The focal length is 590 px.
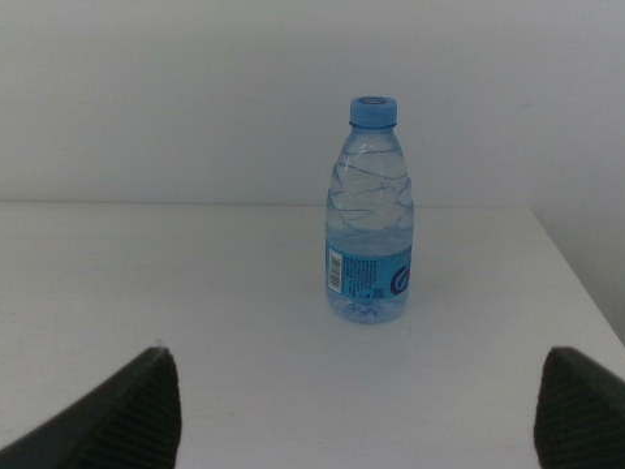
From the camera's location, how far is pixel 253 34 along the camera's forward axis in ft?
1.881

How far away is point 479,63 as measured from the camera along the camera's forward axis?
575mm

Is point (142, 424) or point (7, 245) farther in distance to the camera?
point (7, 245)

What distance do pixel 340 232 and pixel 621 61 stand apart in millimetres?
358

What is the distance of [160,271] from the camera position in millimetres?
511

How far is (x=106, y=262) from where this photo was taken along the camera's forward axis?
52.3 centimetres

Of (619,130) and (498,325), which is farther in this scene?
(619,130)

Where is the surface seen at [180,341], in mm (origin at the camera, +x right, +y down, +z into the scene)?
(-94, 77, 425)

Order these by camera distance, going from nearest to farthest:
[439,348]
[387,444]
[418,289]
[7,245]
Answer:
[387,444]
[439,348]
[418,289]
[7,245]

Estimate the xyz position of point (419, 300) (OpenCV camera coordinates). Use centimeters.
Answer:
(8.7, 5.3, 47.7)

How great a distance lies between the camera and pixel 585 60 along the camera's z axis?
56.9 centimetres

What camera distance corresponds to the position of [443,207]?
646mm

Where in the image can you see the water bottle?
[370,215]

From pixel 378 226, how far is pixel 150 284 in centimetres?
20.2

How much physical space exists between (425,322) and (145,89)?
1.203ft

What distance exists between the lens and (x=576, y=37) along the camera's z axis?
55.9cm

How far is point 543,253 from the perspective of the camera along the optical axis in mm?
556

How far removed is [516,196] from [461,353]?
0.917 feet
